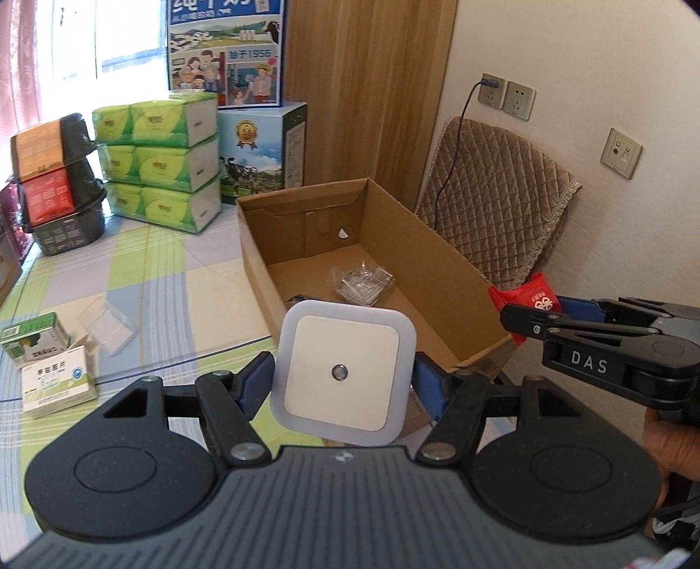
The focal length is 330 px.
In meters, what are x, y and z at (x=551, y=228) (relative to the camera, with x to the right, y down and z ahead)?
(0.459, -0.110, 0.613)

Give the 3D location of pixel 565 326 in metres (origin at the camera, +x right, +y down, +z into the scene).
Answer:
(0.116, 0.025, 0.141)

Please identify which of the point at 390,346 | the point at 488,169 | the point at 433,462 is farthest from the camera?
the point at 488,169

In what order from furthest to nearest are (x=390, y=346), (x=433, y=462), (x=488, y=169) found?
(x=488, y=169), (x=390, y=346), (x=433, y=462)

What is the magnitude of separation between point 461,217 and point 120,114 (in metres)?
0.843

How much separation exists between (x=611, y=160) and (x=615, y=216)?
0.123 metres

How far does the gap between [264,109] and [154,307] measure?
39.7 cm

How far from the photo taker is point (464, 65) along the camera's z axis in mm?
736

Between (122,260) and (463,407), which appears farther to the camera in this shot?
(122,260)

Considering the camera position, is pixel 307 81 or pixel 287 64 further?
pixel 307 81

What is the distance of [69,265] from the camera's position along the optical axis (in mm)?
461

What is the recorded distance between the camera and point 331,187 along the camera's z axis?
477 mm

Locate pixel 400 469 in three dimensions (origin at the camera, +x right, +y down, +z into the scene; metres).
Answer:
(0.011, 0.037, 0.055)

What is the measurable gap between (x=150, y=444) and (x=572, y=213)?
831mm

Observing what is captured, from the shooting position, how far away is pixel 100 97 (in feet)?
3.468

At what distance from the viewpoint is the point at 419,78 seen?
77.6 centimetres

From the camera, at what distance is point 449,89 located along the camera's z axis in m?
0.816

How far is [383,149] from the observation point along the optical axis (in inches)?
34.82

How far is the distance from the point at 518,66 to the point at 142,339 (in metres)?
0.962

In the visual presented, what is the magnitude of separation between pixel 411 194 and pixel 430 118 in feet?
0.885

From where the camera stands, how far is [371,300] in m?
0.457

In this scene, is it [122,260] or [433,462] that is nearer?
[433,462]

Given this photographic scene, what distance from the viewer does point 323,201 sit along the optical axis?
1.585ft
